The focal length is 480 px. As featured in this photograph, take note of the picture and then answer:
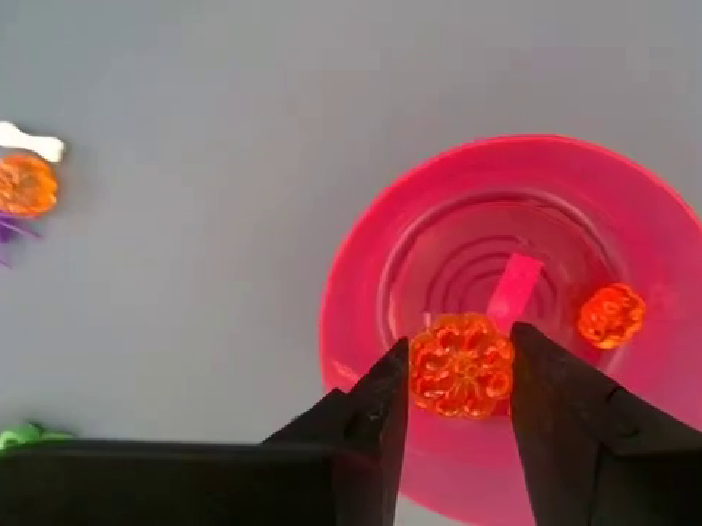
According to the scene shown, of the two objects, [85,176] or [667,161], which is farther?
[85,176]

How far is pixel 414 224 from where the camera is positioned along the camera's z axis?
0.536 feet

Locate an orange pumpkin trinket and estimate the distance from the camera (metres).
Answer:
(461,364), 0.099 metres

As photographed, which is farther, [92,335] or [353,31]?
[92,335]

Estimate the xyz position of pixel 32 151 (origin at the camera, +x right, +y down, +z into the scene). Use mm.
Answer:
(-123, -43, 195)

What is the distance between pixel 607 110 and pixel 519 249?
0.060 m

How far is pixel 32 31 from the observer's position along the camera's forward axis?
7.54 inches

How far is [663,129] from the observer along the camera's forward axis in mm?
164

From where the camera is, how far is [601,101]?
165mm

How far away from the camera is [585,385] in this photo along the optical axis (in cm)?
7.1

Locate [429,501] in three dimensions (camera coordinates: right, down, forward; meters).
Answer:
(0.027, 0.081, 0.158)

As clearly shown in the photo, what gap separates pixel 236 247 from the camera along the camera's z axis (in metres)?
0.193

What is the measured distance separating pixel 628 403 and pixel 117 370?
0.200 metres

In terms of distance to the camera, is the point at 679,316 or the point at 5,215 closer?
the point at 679,316

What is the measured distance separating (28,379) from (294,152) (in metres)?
0.151

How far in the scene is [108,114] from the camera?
192mm

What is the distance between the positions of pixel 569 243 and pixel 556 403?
4.54 inches

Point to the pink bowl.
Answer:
(361, 250)

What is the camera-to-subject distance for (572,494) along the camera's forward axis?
63 mm
